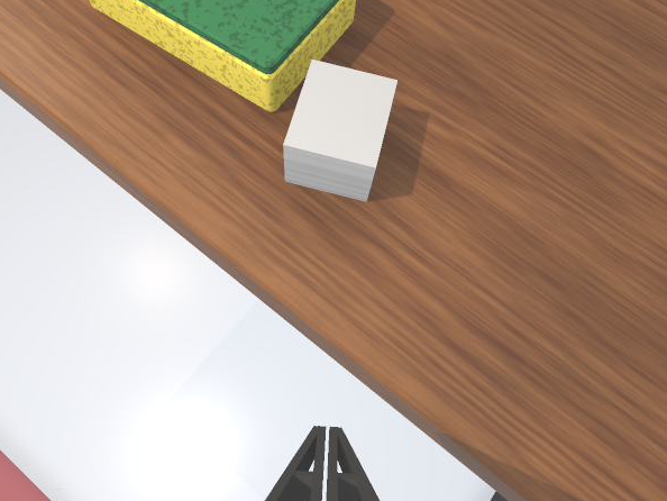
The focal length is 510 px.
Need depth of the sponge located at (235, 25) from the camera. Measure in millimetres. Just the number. 215
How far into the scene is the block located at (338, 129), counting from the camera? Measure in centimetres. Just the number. 20.3
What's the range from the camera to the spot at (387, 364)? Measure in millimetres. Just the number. 200
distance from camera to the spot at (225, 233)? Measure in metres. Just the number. 0.216
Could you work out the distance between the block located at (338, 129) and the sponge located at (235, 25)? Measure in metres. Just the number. 0.066
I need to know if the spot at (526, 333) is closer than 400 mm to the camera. Yep.
